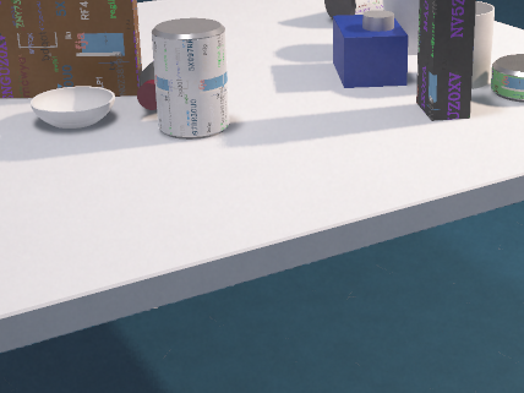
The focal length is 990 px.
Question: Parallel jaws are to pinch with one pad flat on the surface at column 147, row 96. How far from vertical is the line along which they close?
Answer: around 90°

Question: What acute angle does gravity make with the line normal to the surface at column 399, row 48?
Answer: around 90°

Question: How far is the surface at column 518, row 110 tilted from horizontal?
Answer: around 0°

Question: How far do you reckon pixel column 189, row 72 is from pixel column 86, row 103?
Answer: around 0.173 metres

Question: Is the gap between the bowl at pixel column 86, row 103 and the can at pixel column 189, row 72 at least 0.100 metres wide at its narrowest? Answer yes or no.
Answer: no

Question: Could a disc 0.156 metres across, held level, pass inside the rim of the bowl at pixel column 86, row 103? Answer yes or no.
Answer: no

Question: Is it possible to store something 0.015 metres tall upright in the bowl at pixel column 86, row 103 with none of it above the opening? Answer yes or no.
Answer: yes

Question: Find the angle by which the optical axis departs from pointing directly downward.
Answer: around 66°

